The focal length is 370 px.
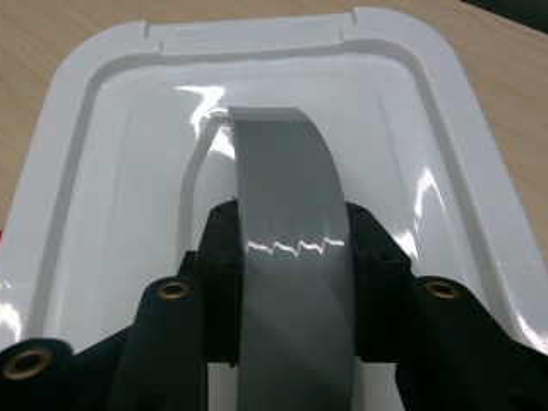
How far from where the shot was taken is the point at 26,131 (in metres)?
0.299

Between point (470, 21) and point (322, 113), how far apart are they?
0.795 feet

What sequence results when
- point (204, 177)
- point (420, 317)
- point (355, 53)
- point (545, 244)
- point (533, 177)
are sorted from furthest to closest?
point (533, 177)
point (545, 244)
point (355, 53)
point (204, 177)
point (420, 317)

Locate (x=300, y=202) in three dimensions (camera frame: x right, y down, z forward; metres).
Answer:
(0.006, -0.001, 0.093)

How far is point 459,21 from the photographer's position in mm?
359

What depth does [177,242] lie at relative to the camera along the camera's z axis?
0.186 meters

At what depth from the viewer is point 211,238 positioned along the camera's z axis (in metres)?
0.088

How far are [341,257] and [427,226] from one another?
0.118 meters

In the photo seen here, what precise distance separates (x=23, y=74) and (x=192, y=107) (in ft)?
0.713

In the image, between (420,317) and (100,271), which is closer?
(420,317)

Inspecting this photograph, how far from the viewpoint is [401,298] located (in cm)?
8.1

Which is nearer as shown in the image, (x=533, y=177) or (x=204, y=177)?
(x=204, y=177)

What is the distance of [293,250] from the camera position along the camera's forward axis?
85mm

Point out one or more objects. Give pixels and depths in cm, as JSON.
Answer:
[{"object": "arched grey handle", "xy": [278, 161], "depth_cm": 10.9}, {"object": "closed lid", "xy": [105, 172], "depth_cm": 20.3}]

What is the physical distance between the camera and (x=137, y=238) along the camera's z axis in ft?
0.611

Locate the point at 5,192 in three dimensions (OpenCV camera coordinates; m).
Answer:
(-0.206, -0.010, 0.274)

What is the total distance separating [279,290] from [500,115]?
12.03 inches

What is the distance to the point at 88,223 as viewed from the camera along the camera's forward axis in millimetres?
188
